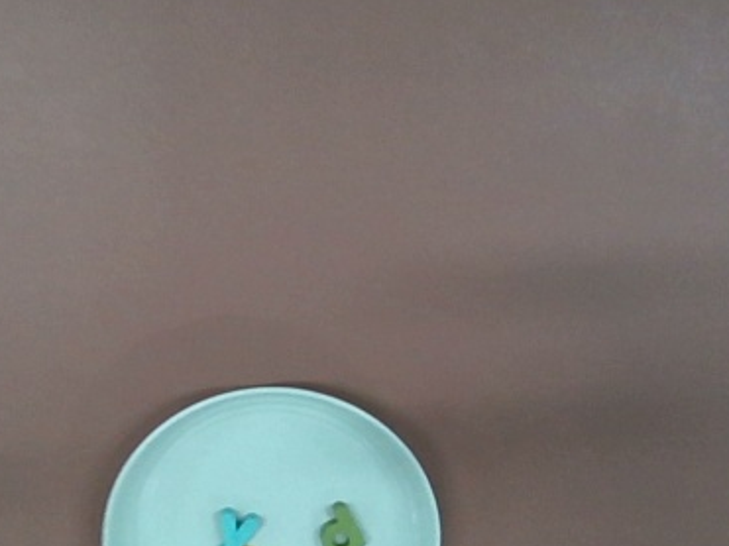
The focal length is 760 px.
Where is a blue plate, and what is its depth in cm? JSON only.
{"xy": [280, 454], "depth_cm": 45.5}
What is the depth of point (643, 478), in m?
0.466
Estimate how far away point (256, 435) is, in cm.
45.0
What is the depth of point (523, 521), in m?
0.472
